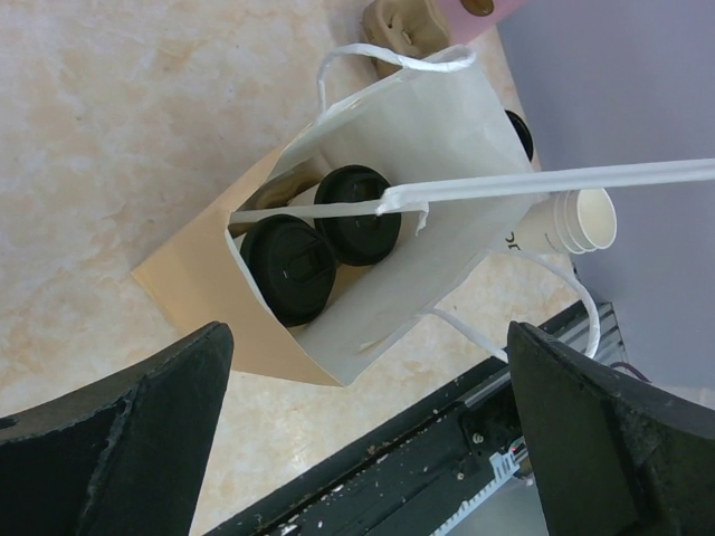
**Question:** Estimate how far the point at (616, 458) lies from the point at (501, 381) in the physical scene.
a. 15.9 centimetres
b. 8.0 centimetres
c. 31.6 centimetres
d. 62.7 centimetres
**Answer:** d

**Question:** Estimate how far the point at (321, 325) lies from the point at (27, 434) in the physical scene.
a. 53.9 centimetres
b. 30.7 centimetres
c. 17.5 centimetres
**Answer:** b

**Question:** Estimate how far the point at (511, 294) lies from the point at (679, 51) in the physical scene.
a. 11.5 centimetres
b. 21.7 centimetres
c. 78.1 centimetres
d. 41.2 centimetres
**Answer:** d

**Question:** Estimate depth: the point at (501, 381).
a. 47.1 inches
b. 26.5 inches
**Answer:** b

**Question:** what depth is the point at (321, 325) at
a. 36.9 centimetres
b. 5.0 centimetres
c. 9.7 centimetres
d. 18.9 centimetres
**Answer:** a

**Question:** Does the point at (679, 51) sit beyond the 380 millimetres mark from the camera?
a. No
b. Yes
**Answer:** b

